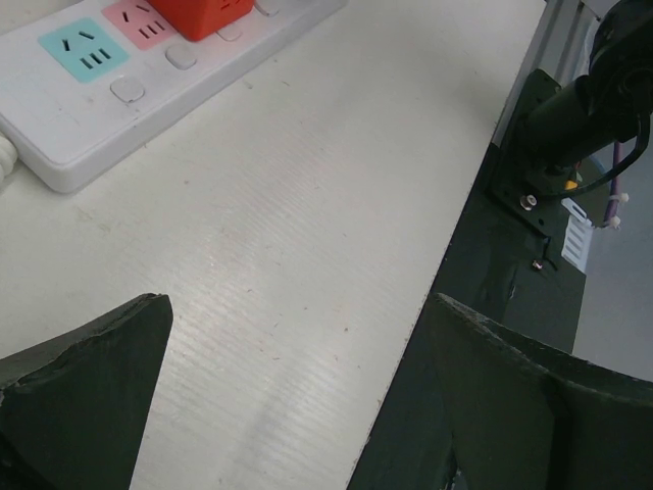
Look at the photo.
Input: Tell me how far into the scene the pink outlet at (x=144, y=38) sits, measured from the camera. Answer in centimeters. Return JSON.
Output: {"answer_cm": 27.0}
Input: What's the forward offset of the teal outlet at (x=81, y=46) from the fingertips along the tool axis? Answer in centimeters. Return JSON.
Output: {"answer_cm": 16.9}
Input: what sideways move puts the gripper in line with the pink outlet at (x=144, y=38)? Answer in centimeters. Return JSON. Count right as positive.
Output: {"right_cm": -9.5}
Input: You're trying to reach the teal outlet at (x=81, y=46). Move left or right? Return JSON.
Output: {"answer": "left"}
